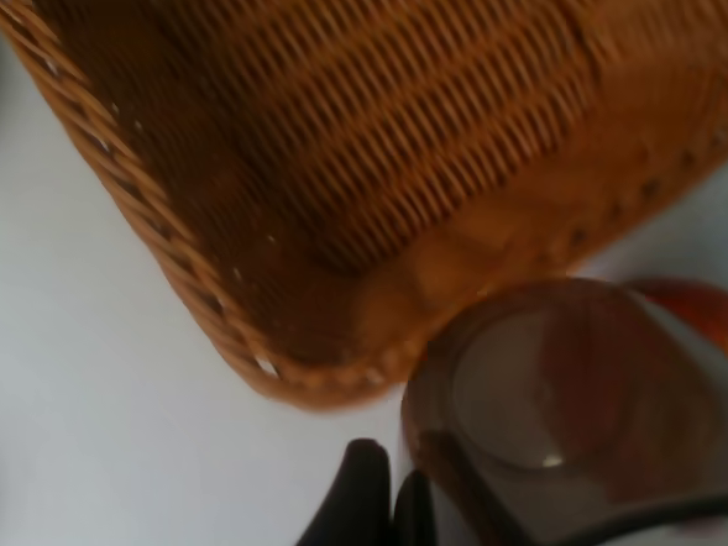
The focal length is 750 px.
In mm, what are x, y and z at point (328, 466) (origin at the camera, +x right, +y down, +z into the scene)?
(-14, 74, 288)

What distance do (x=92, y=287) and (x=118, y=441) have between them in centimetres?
5.9

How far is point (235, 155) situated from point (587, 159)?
11.7 centimetres

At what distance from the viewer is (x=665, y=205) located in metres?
0.22

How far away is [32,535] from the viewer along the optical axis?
28.8cm

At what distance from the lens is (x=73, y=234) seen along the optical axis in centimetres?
28.3

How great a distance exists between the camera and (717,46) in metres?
0.23

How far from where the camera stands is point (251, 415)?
0.29m

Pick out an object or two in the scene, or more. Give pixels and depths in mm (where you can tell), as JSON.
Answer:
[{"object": "basket", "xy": [345, 171], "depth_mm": 264}, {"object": "cup", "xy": [566, 407]}, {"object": "apple", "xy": [721, 325]}]

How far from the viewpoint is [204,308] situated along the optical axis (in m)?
0.21

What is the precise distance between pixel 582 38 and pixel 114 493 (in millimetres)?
239

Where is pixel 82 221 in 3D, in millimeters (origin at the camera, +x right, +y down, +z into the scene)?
(-105, -19, 283)

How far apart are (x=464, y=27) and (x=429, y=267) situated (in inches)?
3.34

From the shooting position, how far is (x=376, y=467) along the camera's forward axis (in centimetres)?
10.7

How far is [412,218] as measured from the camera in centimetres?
26.6
